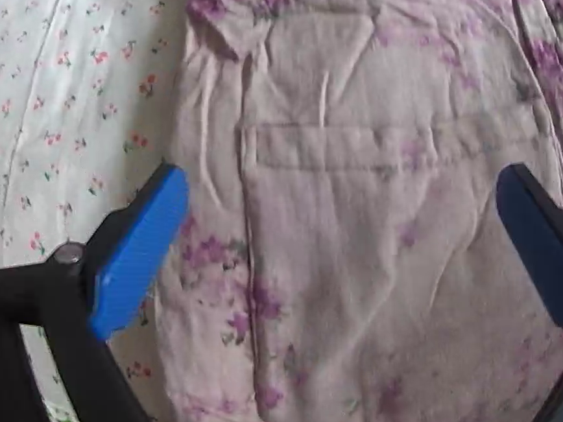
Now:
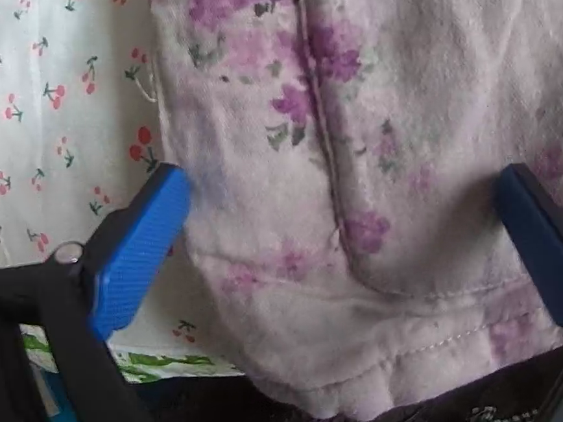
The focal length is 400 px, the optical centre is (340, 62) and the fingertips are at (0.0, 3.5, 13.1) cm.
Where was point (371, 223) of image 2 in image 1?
[272, 394]
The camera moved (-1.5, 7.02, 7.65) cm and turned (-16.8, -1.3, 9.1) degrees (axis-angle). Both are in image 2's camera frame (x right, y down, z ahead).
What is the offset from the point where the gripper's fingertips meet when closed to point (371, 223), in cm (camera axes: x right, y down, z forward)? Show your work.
Match in image 1: (272, 394)
Lens distortion: too large to triangulate
Depth by eye ≈ 10.5 cm
Right of the camera ≈ 0.8 cm
Down from the camera ≈ 4.5 cm
From the fingertips = (right, down, depth) − fingertips = (0.8, 4.5, 10.5) − (0.0, 3.5, 13.1) = (0.8, 1.0, -2.6) cm
Between the fingers? maybe
